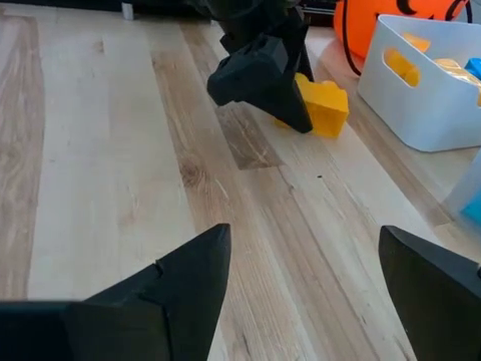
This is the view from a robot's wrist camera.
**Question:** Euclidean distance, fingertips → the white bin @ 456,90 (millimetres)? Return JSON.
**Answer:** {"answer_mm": 240}

